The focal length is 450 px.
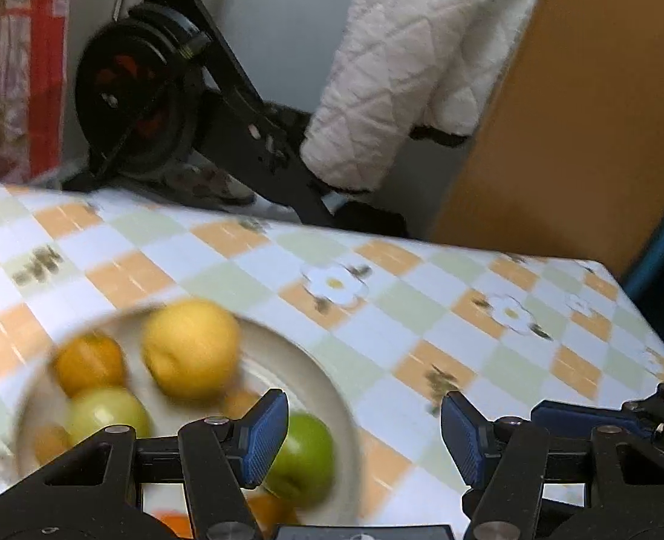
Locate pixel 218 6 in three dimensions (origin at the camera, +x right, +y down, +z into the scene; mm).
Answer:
(-351, -789, 1162)

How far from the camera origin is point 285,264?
0.398 metres

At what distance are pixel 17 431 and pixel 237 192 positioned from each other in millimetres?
1198

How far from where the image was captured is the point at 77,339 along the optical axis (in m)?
0.221

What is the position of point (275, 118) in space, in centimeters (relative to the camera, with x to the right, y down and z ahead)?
(-11.1, -29.1, 83.6)

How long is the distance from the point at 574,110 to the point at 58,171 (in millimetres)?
1088

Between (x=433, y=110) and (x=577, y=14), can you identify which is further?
(x=433, y=110)

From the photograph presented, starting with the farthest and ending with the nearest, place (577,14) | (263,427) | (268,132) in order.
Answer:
1. (268,132)
2. (577,14)
3. (263,427)

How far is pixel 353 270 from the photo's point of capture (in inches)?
16.41

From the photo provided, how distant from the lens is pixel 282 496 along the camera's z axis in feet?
0.681

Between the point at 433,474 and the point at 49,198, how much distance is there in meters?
0.420

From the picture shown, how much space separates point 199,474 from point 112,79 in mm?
1260

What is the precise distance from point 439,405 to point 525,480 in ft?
0.826

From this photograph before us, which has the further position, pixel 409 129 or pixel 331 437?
pixel 409 129

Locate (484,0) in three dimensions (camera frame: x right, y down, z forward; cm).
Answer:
(23.4, -43.6, 60.4)

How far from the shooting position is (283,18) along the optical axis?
45.13 inches

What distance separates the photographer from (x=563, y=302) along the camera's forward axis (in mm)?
473

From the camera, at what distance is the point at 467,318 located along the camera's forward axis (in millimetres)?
403

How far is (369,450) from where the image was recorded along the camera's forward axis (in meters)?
0.270

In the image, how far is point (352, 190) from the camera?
2.743ft

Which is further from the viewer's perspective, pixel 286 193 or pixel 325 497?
pixel 286 193

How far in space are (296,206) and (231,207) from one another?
29.3 centimetres

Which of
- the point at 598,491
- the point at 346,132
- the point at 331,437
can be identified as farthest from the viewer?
the point at 346,132
